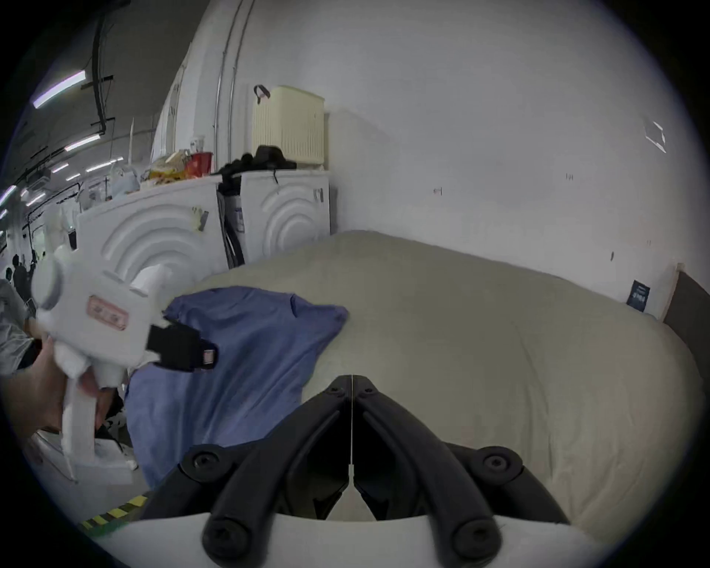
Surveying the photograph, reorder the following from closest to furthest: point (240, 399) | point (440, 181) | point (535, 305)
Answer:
point (240, 399)
point (535, 305)
point (440, 181)

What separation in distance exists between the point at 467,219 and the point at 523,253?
0.318 m

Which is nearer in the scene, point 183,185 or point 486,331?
point 486,331

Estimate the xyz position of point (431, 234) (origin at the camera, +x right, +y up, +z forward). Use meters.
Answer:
(0.391, 0.256, 1.015)

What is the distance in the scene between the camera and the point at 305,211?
1.009m

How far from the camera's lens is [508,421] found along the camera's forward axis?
0.620ft

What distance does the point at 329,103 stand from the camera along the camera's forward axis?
101.5 centimetres

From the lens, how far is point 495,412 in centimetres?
20.6

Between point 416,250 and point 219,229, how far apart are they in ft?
2.569

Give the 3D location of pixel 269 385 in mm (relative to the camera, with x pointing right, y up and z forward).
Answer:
(-120, -141, 258)

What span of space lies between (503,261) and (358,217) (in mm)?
838

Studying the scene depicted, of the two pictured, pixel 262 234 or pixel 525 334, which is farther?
pixel 262 234

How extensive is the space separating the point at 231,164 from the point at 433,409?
1.118m

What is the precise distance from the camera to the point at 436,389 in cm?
25.3

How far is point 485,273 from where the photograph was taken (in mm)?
649

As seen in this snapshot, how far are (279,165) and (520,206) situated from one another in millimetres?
1099

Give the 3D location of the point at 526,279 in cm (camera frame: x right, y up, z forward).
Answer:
(63.5, 1.9, 61.4)

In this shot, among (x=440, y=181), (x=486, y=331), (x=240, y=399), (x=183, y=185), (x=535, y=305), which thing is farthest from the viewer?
(x=440, y=181)

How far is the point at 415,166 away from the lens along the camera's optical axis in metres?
0.927

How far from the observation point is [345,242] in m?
0.907

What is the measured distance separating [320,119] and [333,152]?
0.236 meters

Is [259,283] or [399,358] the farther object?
[259,283]

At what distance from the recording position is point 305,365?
0.295 m
